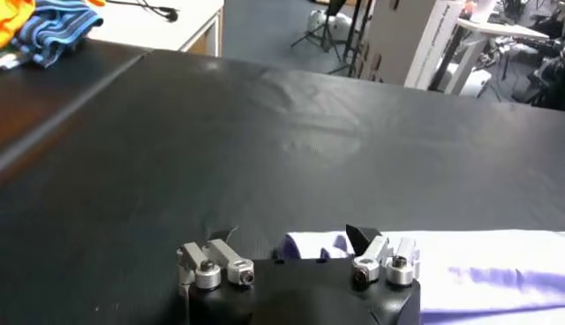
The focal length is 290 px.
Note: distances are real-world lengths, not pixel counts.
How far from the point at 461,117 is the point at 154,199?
48.1 centimetres

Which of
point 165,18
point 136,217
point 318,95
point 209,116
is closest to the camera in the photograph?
point 136,217

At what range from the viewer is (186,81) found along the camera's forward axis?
0.445 meters

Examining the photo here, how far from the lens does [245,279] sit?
15.5 centimetres

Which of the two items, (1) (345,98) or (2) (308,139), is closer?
(2) (308,139)

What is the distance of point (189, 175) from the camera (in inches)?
11.49

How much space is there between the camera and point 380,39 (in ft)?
5.087

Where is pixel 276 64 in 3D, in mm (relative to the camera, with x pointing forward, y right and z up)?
(2730, -57, 937)

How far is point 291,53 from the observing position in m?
3.027

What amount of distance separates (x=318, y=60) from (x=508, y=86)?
204.6 cm

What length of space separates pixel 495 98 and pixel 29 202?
341.4 centimetres

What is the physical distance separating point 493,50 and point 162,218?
235.1 cm

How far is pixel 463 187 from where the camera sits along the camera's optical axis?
0.337 m

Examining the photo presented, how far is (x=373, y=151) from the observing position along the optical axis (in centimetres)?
37.0

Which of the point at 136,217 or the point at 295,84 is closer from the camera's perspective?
the point at 136,217

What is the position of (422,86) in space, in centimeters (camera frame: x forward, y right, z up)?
(126.0, 61.0, 33.5)

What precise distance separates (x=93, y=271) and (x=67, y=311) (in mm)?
28

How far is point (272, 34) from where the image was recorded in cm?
342.8

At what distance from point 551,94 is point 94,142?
1.414m

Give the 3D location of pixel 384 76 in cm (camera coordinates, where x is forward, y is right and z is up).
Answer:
(147.4, 51.8, 44.4)

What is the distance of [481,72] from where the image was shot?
8.424 feet

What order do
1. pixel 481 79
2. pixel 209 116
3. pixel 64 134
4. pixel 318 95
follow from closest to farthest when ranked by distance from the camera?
pixel 64 134 < pixel 209 116 < pixel 318 95 < pixel 481 79

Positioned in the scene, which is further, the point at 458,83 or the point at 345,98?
the point at 458,83
